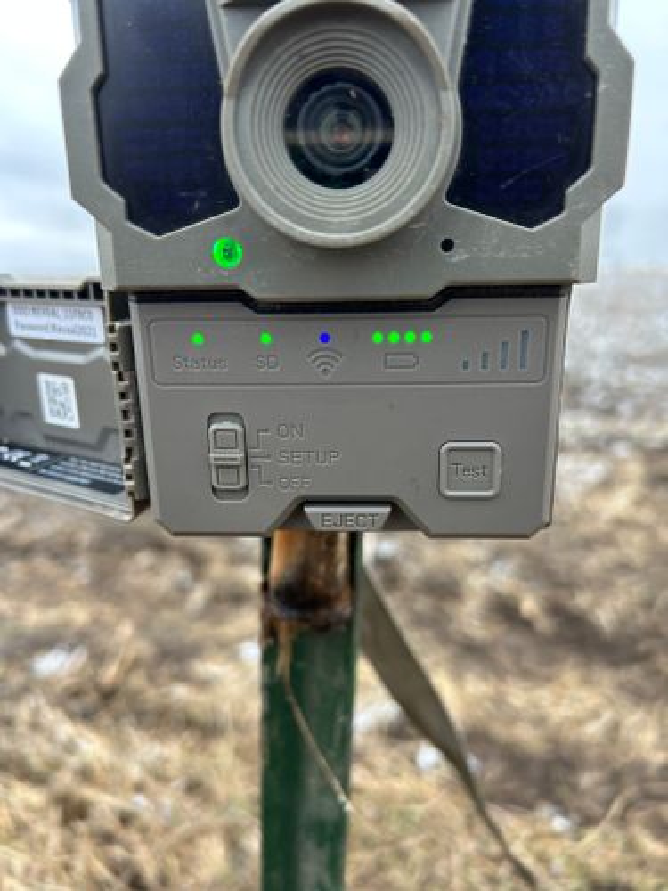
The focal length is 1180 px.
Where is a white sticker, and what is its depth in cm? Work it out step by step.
Location: (57, 323)
Opposite edges: (8, 318), (104, 326)
Span in the image = √((104 − 8)² + (326 − 318)²) = 96 px
Actual span ≈ 2.3 cm
Depth = focal length × actual span / span in the image = 1180 × 2.3 / 96 = 28.3 cm
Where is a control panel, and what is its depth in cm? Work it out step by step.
Location: (351, 414)
Opposite edges: (145, 417), (554, 414)
Span in the image = √((554 − 145)² + (417 − 414)²) = 409 px
Actual span ≈ 8.1 cm
Depth = focal length × actual span / span in the image = 1180 × 8.1 / 409 = 23.4 cm
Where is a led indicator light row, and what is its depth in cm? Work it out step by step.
Location: (326, 337)
Opposite edges: (191, 339), (433, 337)
Span in the image = √((433 − 191)² + (339 − 337)²) = 242 px
Actual span ≈ 4.7 cm
Depth = focal length × actual span / span in the image = 1180 × 4.7 / 242 = 22.9 cm
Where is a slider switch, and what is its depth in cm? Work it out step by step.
Location: (228, 455)
Opposite edges: (223, 416), (230, 490)
Span in the image = √((230 − 223)² + (490 − 416)²) = 74 px
Actual span ≈ 1.5 cm
Depth = focal length × actual span / span in the image = 1180 × 1.5 / 74 = 23.9 cm
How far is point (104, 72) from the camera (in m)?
0.218
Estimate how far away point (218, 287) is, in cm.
22.4
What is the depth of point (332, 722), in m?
0.294
